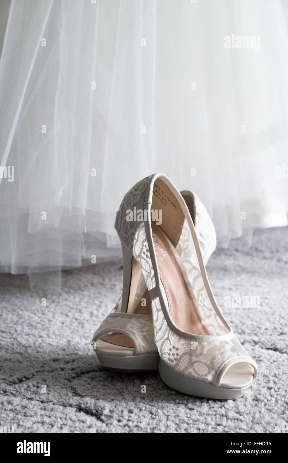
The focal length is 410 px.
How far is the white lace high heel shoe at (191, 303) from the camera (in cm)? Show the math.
Edges: (134, 184), (228, 400)
Physical span parallel to the image plane ≈ 40.2 cm
Apparent span = √((228 - 134)² + (400 - 184)²) = 236 px
Distance = focal length · physical span / apparent span = 410 · 40.2 / 236 = 69.8 cm
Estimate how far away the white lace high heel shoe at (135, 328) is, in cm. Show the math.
Edges: (195, 194), (108, 368)
Physical span parallel to the image plane ≈ 33.7 cm
Apparent span = √((195 - 108)² + (368 - 194)²) = 195 px
Distance = focal length · physical span / apparent span = 410 · 33.7 / 195 = 70.9 cm
